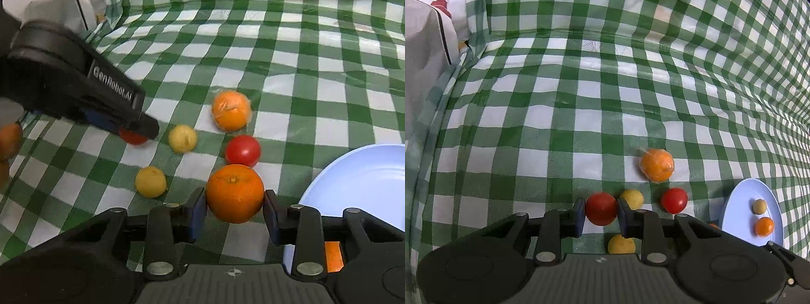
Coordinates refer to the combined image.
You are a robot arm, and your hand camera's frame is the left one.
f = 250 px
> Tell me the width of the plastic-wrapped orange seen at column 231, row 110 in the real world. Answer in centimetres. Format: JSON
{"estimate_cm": 3.8}
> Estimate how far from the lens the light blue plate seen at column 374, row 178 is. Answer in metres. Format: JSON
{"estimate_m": 0.195}
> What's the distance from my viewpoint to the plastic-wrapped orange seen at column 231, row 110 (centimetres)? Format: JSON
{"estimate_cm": 23.3}
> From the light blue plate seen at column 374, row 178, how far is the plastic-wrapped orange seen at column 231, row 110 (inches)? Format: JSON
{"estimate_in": 5.6}
